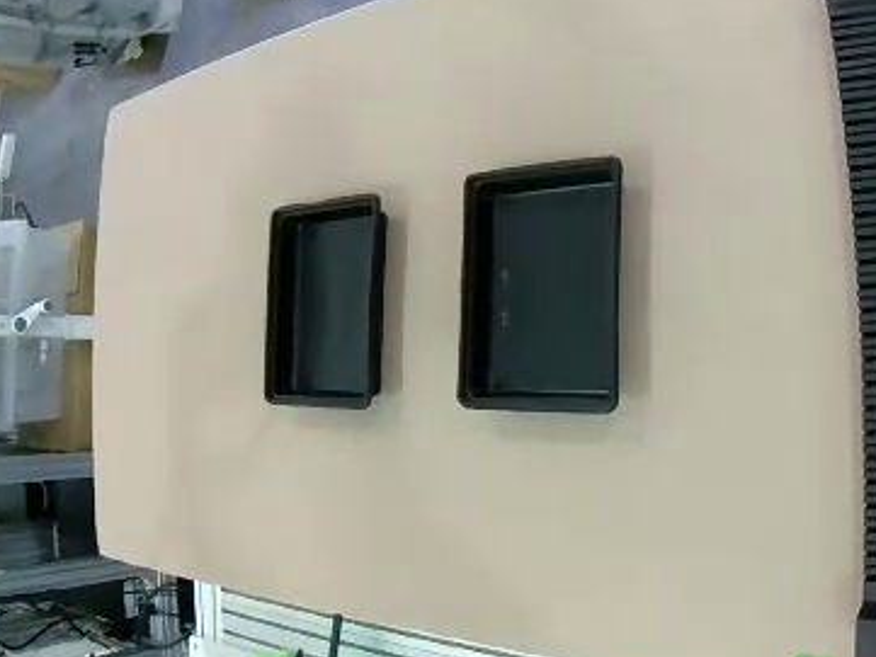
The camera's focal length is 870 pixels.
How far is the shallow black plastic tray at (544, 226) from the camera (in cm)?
70.7
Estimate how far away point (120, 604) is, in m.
2.256
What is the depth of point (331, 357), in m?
0.804
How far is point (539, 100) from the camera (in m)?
0.676
